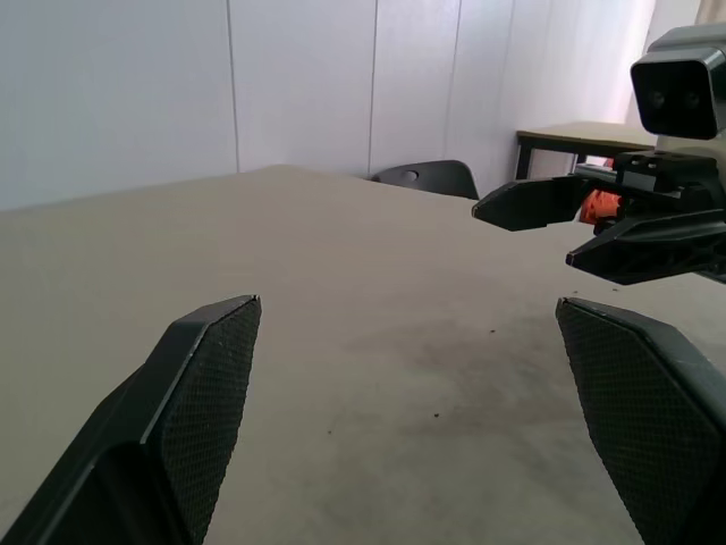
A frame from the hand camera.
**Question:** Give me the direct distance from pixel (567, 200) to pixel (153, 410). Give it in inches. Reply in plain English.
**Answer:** Taking depth into account, pixel (567, 200) and pixel (153, 410) are 9.3 in apart.

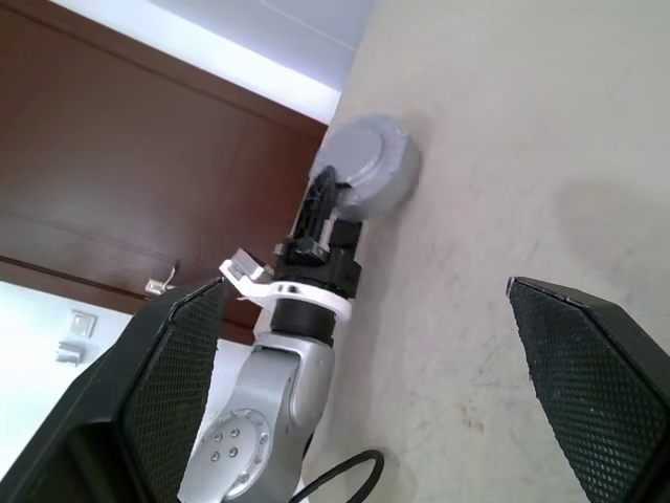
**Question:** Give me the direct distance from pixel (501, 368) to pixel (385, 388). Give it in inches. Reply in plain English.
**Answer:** Taking depth into account, pixel (501, 368) and pixel (385, 388) are 4.0 in apart.

